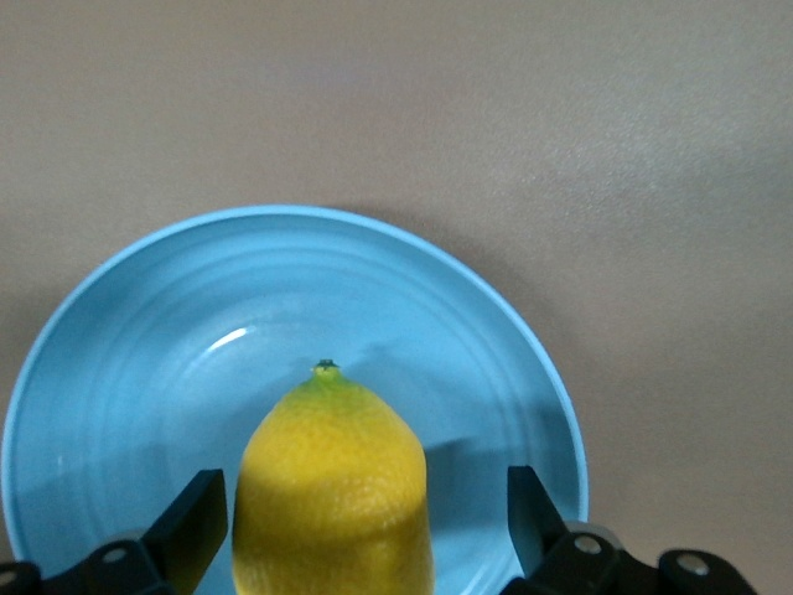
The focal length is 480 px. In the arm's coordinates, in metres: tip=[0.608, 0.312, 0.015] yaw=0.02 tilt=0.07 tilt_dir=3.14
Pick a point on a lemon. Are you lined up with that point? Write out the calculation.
Lemon: at (333, 484)
Where the gripper would land: (367, 474)
Error right in the picture: about -0.003 m
Error up in the picture: about 0.018 m (measured in the arm's xy plane; from this camera angle, the point appears below the landing spot)
Picture right, in the arm's axes = (cos(yaw), sin(yaw)) = (cos(0.02), sin(0.02)) = (1.000, 0.020)
Picture up, in the arm's axes = (-sin(yaw), cos(yaw)) = (-0.020, 1.000)
Move = error right * picture right + error up * picture up = -0.003 * (1.000, 0.020) + 0.018 * (-0.020, 1.000) = (-0.003, 0.018) m
New position = tip + move = (0.608, 0.312) + (-0.003, 0.018) = (0.605, 0.330) m
Length of the move = sqrt((-0.003)^2 + 0.018^2) = 0.018 m
Lined up (within 0.02 m)? 0.018 < 0.02, so yes
